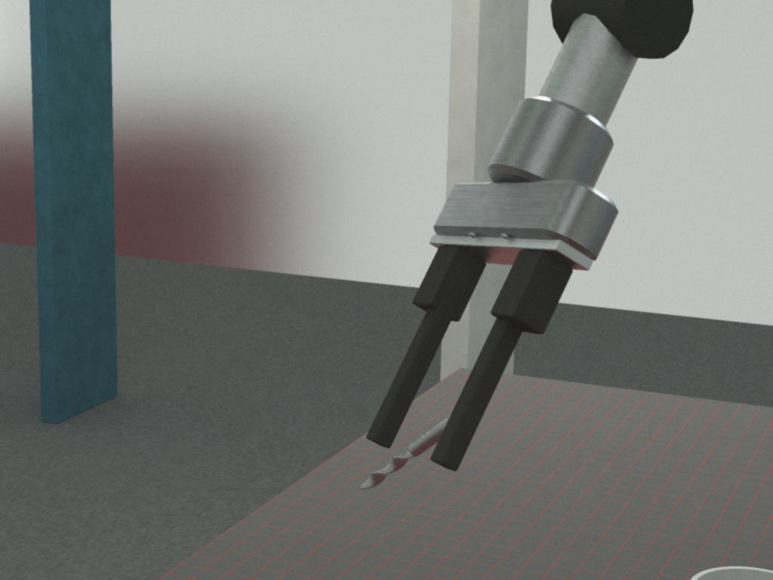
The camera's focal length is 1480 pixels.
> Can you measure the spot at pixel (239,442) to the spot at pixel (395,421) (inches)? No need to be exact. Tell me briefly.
Looks like 124 inches.
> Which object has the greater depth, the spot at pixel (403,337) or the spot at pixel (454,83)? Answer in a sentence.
That's the spot at pixel (403,337).
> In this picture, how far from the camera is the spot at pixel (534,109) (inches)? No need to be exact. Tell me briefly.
30 inches from the camera.
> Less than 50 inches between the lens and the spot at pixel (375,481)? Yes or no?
yes
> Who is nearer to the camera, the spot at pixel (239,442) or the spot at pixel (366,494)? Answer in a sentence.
The spot at pixel (366,494) is closest.
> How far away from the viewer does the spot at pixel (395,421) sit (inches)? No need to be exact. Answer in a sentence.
That's 31 inches.
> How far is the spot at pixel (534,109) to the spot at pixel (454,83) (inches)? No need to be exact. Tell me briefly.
Looks like 66 inches.
